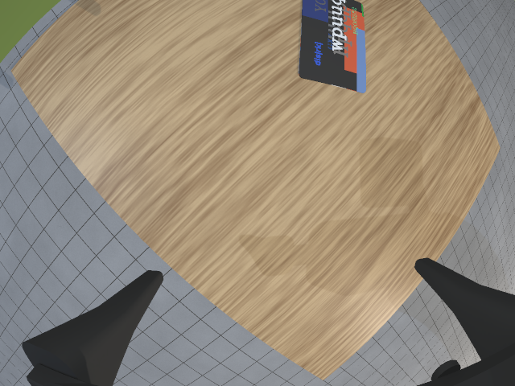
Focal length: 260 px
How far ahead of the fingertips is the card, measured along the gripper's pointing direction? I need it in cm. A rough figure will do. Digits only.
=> 10
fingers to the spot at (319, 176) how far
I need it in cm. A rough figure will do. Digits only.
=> 10
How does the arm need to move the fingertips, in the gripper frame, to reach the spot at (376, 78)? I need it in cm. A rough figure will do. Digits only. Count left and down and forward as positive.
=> -8, -10, +11
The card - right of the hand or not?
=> Yes
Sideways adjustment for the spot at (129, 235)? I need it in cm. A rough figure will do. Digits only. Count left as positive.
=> +10
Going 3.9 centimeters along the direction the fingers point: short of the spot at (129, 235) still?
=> Yes
